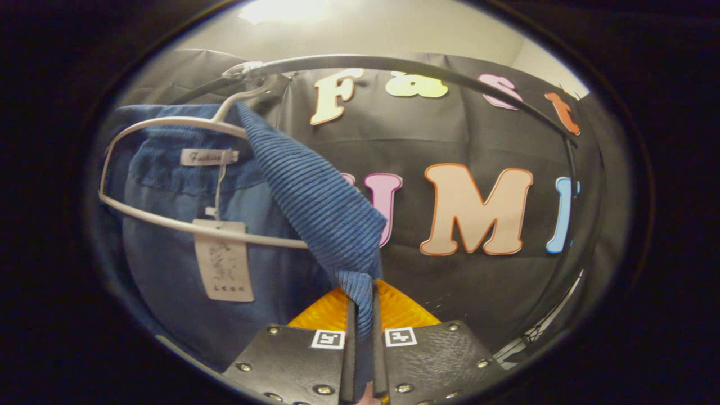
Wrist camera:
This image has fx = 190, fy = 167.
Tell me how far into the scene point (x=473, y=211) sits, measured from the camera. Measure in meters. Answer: 0.44
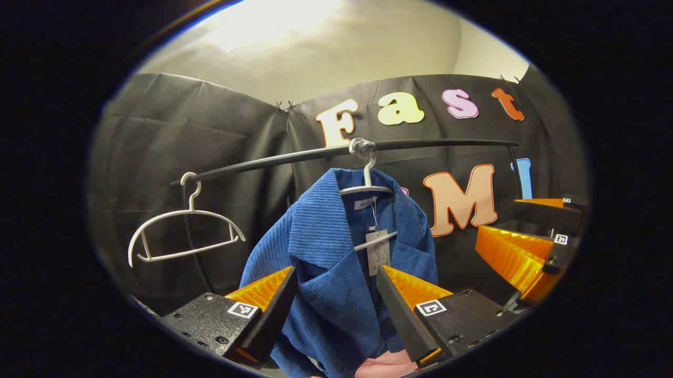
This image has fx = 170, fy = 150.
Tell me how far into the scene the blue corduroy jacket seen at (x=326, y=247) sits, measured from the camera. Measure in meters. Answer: 0.16
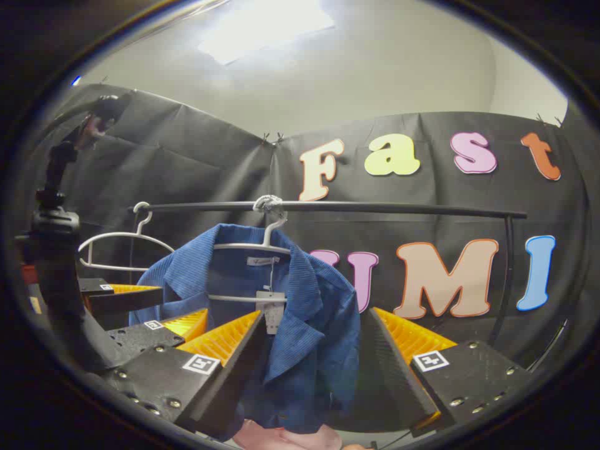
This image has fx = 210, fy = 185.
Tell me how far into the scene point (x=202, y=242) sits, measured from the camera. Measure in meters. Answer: 0.24
